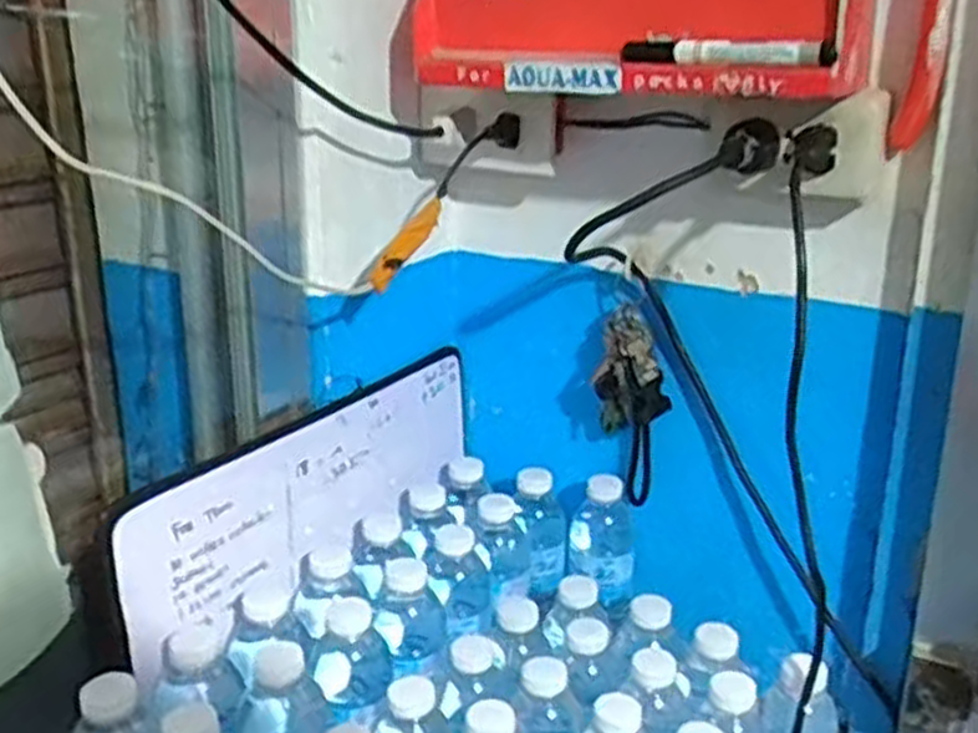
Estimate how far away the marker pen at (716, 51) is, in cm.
62.8
